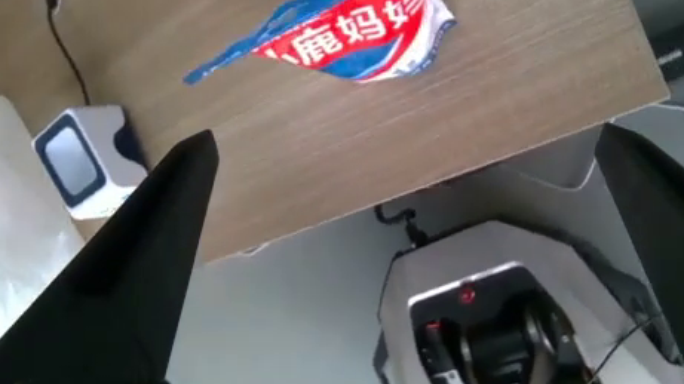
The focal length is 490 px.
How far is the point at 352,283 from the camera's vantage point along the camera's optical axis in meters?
1.241

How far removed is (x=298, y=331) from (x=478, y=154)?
1.072 m

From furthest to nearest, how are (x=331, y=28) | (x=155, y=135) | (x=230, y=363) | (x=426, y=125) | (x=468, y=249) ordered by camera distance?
(x=230, y=363)
(x=468, y=249)
(x=155, y=135)
(x=426, y=125)
(x=331, y=28)

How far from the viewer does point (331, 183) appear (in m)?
0.441

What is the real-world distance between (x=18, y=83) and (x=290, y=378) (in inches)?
40.17

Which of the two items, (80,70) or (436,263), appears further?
(436,263)

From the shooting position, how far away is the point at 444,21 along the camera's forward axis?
0.351 meters

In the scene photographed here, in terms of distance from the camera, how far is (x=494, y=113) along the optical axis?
1.201ft

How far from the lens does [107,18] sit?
0.567 metres

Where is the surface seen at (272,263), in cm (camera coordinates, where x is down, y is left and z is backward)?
(19.5, 19.1, -136.6)

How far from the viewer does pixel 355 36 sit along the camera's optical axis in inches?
12.12

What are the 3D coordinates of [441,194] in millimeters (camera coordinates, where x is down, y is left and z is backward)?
(6, -236, -1141)

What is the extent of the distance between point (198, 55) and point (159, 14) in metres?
0.074

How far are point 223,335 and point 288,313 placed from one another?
0.266 m

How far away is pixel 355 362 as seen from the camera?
126.4 cm

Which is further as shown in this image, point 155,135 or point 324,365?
point 324,365

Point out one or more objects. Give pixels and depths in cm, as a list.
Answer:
- white barcode scanner (80, 157): 53.3 cm

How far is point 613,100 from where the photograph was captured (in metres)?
0.333
